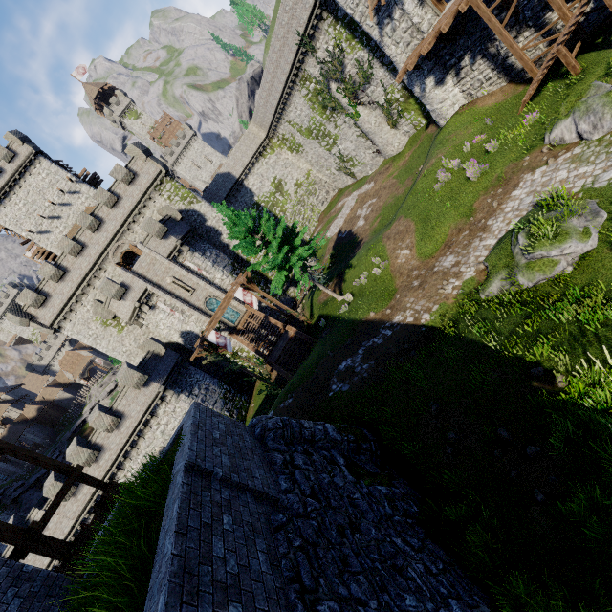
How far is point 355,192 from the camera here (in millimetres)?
38125

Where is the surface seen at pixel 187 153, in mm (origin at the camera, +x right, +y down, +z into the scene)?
(-28487, -36791, 73812)

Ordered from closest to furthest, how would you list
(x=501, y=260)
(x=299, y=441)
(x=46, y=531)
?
(x=299, y=441), (x=501, y=260), (x=46, y=531)

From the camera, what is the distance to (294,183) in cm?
4619

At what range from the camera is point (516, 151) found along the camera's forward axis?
51.2ft

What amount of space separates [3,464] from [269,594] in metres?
71.9

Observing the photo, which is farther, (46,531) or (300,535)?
(46,531)

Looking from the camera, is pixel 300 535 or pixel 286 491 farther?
pixel 286 491

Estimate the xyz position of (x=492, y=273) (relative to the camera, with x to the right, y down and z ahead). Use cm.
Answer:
(755, -133, 1236)

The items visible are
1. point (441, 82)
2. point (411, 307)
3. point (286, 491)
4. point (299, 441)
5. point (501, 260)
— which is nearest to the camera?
point (286, 491)

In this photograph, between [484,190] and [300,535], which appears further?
[484,190]

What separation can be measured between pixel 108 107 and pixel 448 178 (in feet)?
276

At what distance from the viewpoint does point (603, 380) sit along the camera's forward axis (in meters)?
6.68

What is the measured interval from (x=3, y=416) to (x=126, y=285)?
58698 millimetres

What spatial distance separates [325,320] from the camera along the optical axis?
22.9 metres

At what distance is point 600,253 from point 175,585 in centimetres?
1307

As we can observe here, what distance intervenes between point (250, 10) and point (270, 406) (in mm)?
93062

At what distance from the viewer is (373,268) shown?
845 inches

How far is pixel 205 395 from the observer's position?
28.9 meters

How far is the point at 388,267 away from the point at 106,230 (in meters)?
28.8

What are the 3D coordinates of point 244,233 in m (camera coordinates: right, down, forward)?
(-4.22, -4.94, 20.95)

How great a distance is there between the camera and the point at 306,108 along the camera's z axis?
3581 centimetres

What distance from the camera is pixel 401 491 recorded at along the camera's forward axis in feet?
28.0
